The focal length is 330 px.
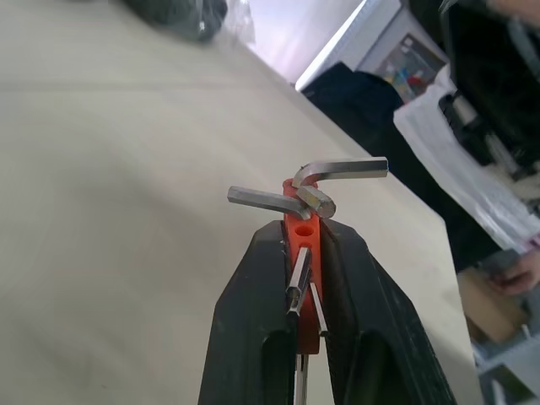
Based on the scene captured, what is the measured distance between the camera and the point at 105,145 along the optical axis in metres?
0.203

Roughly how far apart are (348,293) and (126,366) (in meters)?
0.098

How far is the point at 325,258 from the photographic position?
8.1 centimetres

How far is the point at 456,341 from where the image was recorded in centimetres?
32.8

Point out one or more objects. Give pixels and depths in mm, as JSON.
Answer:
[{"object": "hex key holder", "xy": [300, 244], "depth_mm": 83}]

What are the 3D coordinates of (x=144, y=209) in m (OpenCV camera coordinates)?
(-0.070, 0.002, 0.185)

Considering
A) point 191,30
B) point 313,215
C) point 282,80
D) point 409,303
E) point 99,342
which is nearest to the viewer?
point 409,303

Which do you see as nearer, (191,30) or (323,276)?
(323,276)

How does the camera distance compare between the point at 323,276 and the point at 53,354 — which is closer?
the point at 323,276

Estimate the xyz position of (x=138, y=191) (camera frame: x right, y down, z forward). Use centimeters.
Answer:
(-7.6, -0.9, 19.3)

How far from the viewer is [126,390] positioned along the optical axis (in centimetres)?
11.6

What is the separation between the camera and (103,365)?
0.117 m

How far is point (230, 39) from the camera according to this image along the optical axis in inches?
20.77

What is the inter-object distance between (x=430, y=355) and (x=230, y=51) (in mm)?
605

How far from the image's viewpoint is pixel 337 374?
69 millimetres

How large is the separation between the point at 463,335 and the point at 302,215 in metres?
0.357

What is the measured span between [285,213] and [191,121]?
0.235 m

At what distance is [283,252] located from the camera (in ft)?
0.250
